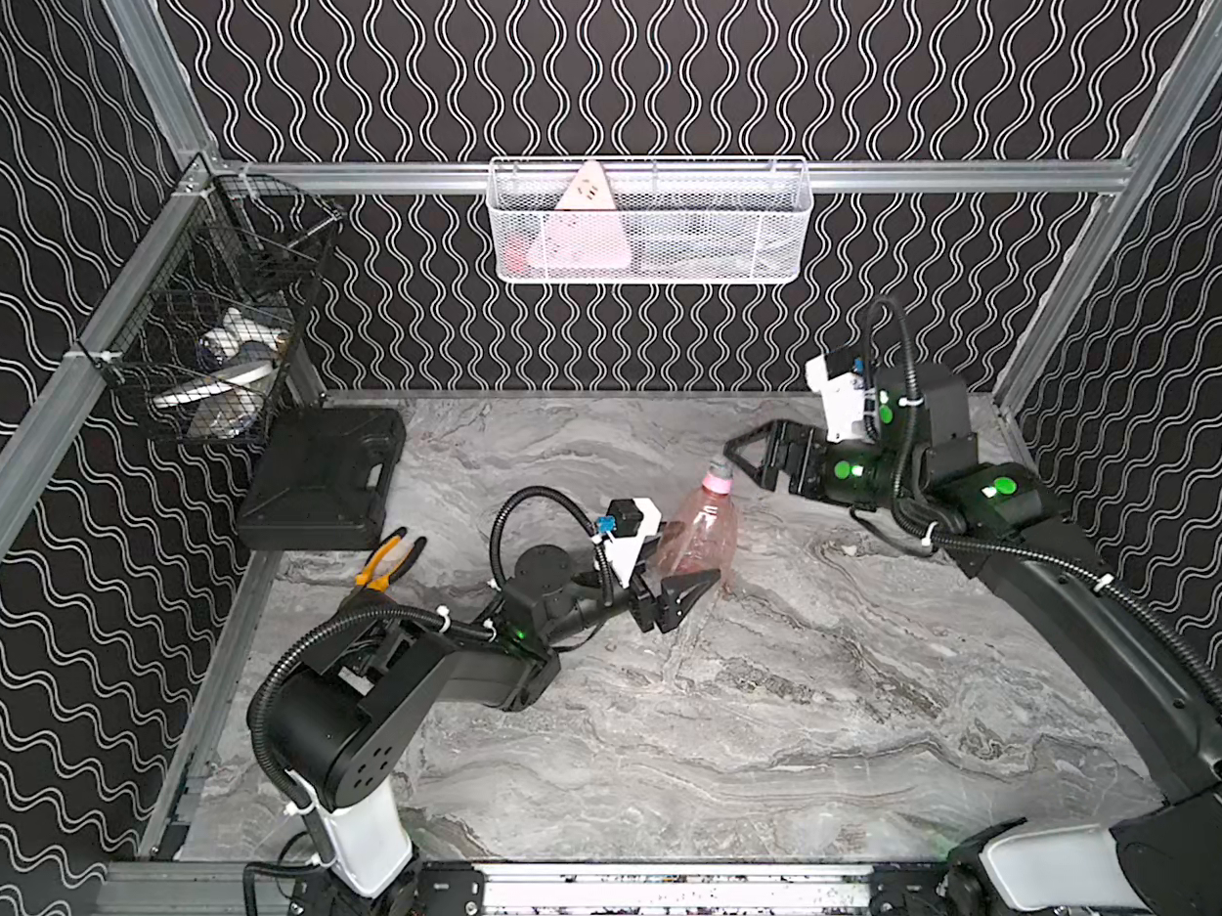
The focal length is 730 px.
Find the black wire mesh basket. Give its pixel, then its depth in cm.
(201, 351), 86.0 cm
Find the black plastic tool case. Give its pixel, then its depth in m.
(318, 476), 1.058 m
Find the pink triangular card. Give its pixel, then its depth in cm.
(586, 231), 89.9 cm
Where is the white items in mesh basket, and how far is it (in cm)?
(226, 396), 75.2 cm
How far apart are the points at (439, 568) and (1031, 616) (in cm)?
74.7
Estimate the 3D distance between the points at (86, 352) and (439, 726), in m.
0.55
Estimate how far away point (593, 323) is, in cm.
117.4
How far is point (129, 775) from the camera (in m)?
0.82
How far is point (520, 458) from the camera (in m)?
1.15
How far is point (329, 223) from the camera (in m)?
0.94
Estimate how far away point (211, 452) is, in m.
0.98
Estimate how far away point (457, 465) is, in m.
1.14
